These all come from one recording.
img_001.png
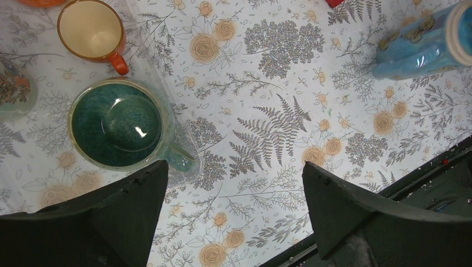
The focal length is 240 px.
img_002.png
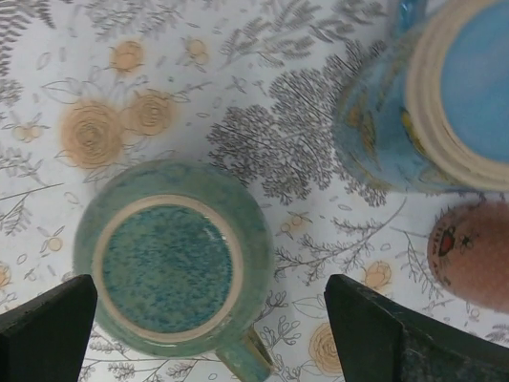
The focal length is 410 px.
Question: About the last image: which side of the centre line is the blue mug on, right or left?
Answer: Left.

